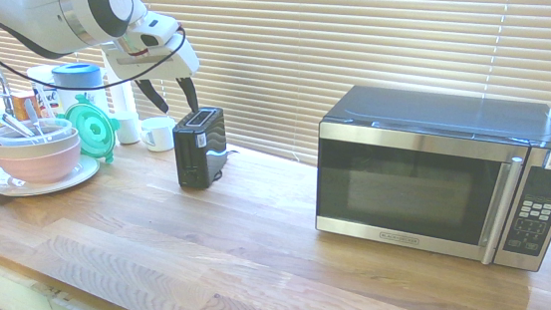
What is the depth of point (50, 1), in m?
0.598
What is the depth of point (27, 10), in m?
0.603
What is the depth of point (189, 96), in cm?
83.9
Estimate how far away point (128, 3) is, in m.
0.645
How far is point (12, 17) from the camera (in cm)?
58.1
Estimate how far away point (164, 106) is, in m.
0.901
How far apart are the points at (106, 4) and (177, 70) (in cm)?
19.0
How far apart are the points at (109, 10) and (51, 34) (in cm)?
10.3
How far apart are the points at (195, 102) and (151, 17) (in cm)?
18.5
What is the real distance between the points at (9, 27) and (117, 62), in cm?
22.9
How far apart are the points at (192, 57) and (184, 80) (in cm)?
5.8
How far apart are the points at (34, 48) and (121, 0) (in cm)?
16.1
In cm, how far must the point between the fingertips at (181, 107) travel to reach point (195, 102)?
5.3
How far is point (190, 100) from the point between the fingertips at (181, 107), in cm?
5.7
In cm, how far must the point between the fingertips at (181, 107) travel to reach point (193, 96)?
6.2
